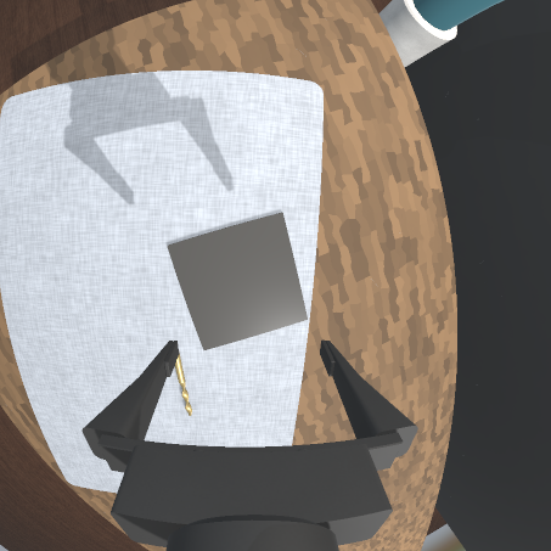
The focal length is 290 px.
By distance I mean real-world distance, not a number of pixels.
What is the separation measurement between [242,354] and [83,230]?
0.664 feet

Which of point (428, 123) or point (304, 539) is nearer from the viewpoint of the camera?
point (304, 539)

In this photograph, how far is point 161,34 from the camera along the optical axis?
0.651 ft

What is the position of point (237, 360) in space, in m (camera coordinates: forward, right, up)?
(0.290, -0.039, -0.089)

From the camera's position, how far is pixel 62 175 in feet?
0.70

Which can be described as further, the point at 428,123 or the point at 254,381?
the point at 428,123

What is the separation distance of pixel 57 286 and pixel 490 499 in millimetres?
1050

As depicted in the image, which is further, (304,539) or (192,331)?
(192,331)

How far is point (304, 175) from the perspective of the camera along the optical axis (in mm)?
260

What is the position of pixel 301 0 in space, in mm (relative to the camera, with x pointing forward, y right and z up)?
(213, 33, 299)

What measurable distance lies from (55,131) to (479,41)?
53.7cm

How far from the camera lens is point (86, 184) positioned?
0.22m

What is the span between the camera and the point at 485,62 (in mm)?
251

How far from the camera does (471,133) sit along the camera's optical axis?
1.147 ft

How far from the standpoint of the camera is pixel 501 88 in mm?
252

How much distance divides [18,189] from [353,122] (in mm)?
349

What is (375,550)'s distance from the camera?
526 mm

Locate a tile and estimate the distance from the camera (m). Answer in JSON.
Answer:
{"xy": [240, 281], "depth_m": 0.268}
